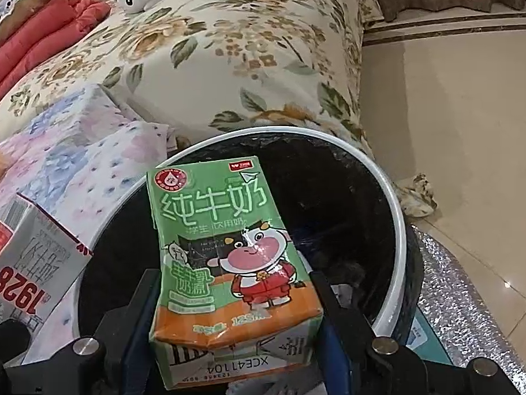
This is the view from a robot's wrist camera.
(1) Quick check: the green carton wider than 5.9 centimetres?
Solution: No
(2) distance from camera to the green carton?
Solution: 10.4 centimetres
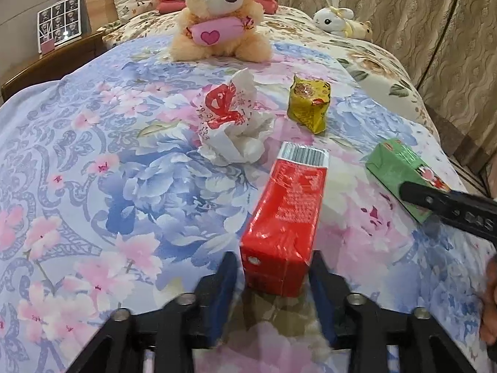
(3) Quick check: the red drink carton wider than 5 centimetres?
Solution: No
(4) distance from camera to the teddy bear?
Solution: 25.8 centimetres
